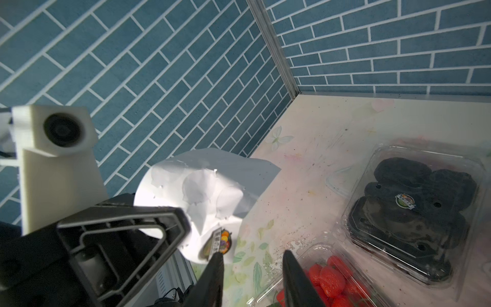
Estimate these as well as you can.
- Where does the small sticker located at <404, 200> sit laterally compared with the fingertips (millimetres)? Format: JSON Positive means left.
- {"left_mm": -244}
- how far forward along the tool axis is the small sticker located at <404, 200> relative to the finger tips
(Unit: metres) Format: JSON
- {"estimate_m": 0.154}
